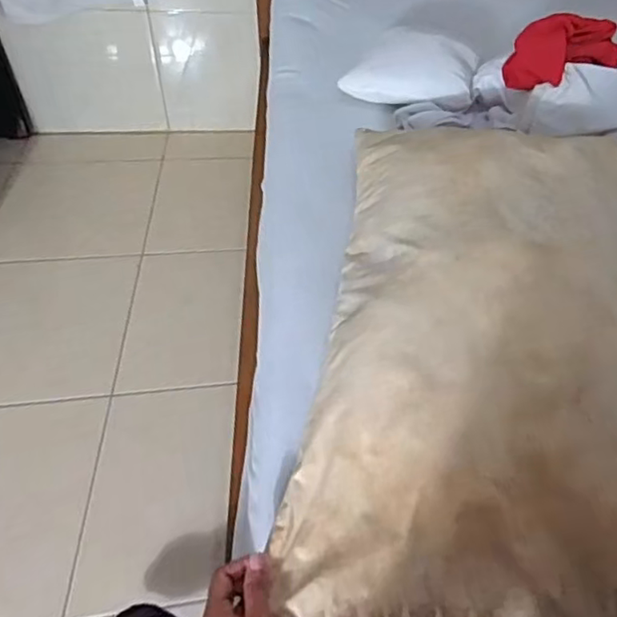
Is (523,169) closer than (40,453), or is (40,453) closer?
(523,169)

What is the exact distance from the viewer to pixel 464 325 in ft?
1.95

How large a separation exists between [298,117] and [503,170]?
1.569 ft

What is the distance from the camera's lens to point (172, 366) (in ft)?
4.71

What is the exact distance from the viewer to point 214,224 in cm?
165.7

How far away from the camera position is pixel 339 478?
1.905ft

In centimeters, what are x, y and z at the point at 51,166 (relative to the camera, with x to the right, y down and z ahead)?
(-76.1, -45.9, 199.3)

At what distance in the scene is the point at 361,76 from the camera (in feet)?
3.49

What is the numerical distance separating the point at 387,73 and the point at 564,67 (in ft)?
1.04

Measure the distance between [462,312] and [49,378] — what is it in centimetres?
112.9

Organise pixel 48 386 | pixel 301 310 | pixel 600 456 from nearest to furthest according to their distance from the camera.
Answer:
pixel 600 456, pixel 301 310, pixel 48 386

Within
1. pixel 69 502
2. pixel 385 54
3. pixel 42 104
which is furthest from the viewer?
pixel 42 104

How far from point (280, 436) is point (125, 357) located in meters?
0.84

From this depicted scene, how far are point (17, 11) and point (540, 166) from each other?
5.264ft

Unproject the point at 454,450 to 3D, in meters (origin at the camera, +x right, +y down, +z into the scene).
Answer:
(0.133, 0.119, 0.550)

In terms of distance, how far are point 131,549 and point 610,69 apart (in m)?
1.19

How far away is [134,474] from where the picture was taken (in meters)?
1.33

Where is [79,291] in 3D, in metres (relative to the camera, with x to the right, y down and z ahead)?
(-0.535, -0.065, 1.640)

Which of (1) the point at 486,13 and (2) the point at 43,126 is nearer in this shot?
(1) the point at 486,13

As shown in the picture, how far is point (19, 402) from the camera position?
1.45 metres

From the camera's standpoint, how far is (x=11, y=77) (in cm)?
192.0

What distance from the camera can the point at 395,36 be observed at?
3.550ft

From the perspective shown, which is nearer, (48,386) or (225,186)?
(48,386)
